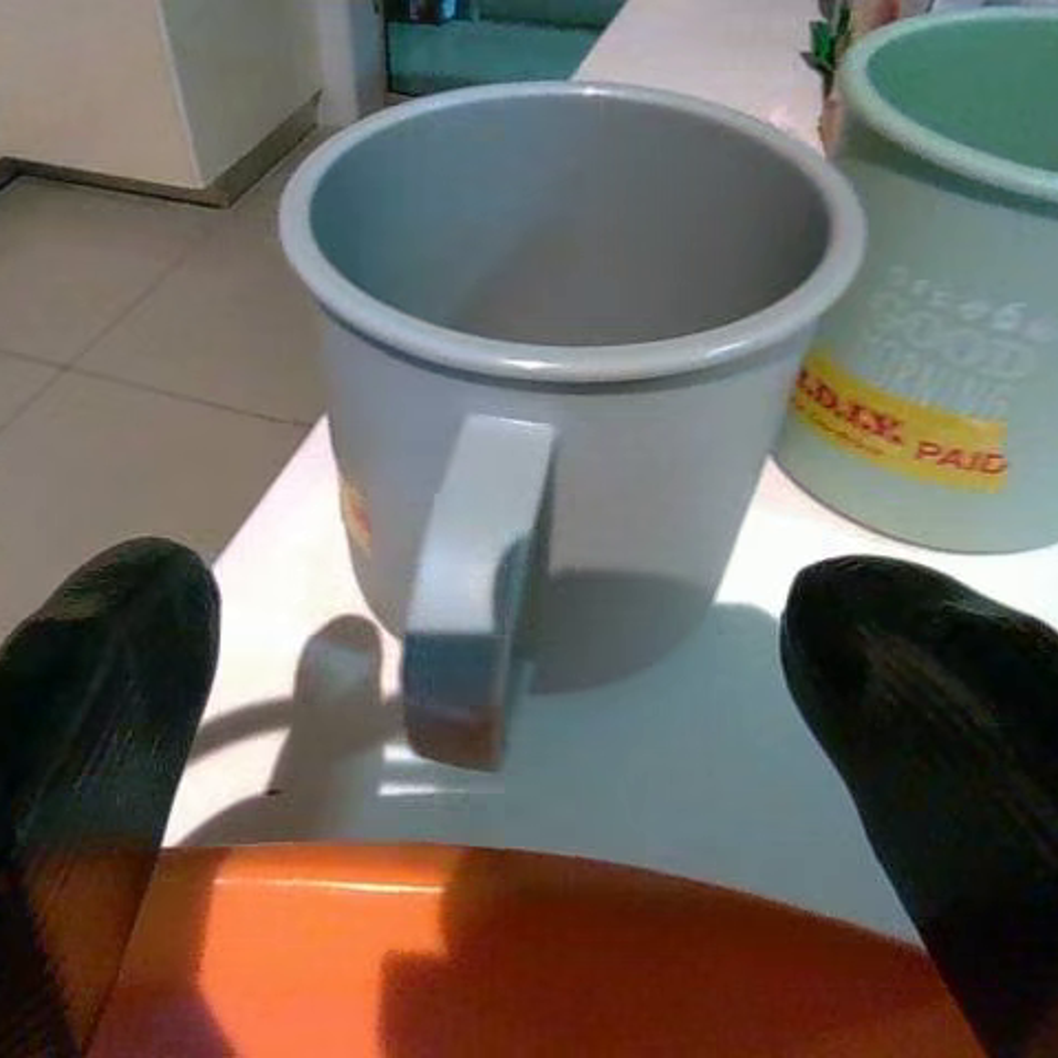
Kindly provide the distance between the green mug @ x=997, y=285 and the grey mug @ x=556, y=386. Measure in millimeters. 84 mm
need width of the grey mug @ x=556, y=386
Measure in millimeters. 70 mm
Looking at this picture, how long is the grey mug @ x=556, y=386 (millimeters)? 104 mm
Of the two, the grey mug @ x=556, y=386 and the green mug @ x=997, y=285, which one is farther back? the green mug
